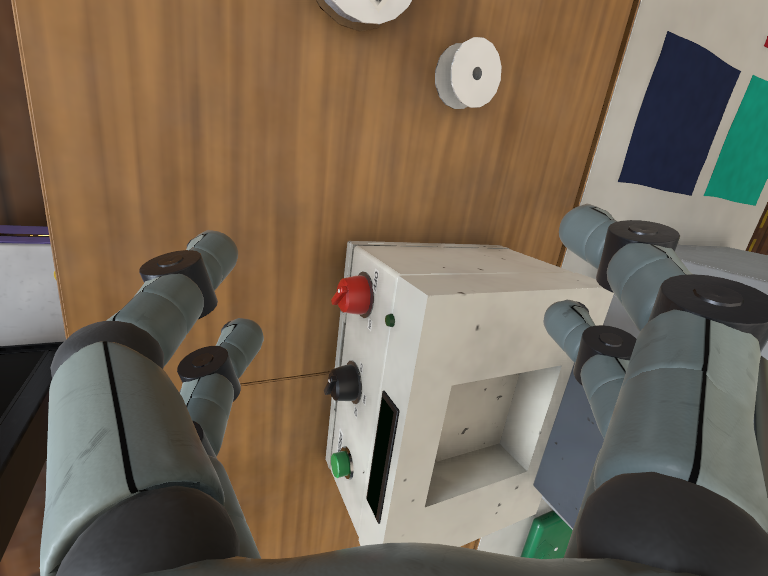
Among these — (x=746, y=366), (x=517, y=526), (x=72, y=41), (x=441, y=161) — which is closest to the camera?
(x=746, y=366)

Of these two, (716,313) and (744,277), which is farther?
(744,277)

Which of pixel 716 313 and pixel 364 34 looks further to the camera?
pixel 364 34

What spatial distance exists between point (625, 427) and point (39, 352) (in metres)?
1.107

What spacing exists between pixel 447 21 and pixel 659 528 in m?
0.443

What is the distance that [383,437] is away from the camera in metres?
0.329

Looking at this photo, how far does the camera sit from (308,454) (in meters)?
0.487

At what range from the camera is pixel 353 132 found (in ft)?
1.206

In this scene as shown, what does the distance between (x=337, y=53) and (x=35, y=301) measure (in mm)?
883

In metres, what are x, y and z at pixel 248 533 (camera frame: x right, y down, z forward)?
(-0.029, 0.053, 0.081)

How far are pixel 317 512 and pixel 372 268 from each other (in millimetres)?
396

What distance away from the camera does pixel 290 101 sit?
13.15 inches

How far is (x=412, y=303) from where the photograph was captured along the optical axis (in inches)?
11.16

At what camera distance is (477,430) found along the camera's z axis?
16.63 inches

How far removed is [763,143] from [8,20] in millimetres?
1580

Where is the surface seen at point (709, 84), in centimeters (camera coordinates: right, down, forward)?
(50.7, -31.7, 57.8)

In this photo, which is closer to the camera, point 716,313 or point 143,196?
point 716,313

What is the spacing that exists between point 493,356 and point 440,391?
56mm

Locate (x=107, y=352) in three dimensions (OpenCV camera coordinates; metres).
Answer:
(-0.050, 0.012, 0.068)

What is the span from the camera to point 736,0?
54.0 centimetres

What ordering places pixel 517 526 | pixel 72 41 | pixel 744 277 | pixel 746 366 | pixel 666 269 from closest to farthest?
pixel 746 366, pixel 666 269, pixel 72 41, pixel 744 277, pixel 517 526

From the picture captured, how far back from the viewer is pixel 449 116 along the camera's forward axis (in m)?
0.407

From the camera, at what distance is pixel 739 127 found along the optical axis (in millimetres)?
655
